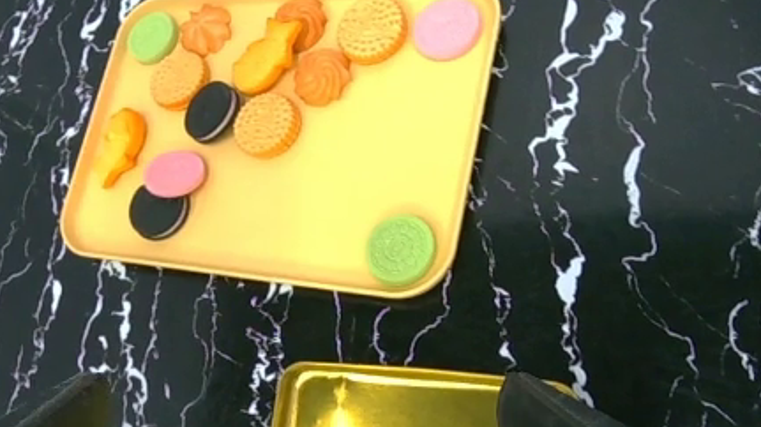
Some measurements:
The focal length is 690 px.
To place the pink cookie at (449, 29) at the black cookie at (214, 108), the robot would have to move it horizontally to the left in the image.
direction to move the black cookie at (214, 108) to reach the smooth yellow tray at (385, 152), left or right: right
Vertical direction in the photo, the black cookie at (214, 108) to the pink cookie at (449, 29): up.
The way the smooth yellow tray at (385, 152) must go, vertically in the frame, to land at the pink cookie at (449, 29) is up.
